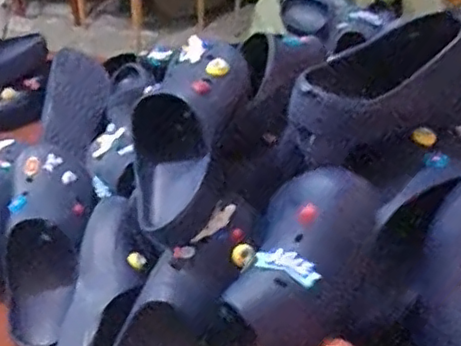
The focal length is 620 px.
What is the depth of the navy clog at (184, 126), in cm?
72.2
